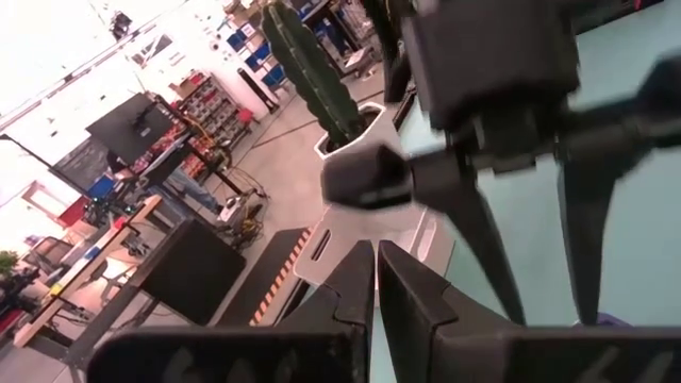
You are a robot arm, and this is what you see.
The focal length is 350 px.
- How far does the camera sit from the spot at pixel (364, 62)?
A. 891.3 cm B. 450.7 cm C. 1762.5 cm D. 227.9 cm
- B. 450.7 cm
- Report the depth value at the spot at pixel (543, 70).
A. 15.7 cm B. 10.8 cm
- B. 10.8 cm
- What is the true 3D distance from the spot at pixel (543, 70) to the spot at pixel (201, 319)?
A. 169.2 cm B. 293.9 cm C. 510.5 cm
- B. 293.9 cm
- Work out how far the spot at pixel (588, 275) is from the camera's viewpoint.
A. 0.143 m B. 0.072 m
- A. 0.143 m
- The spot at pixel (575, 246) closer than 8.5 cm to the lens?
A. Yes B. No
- B. No
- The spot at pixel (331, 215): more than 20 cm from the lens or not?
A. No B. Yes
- B. Yes
